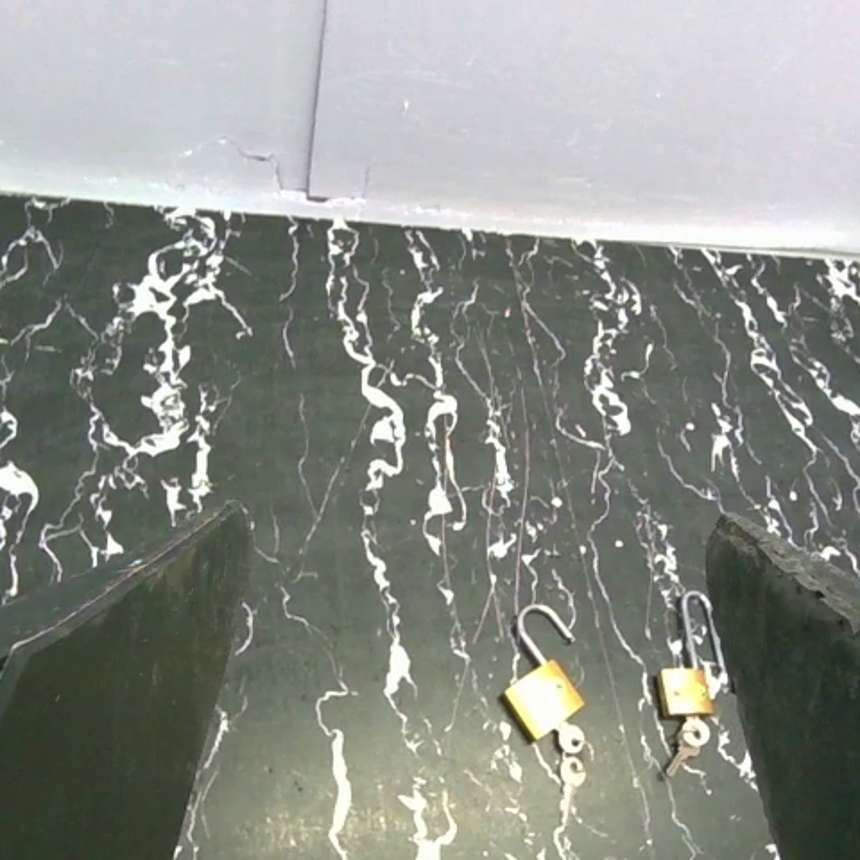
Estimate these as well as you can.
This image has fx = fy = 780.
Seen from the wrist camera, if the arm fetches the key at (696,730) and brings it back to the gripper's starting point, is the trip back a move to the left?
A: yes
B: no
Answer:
A
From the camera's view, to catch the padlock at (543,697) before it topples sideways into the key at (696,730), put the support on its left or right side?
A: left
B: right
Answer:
B
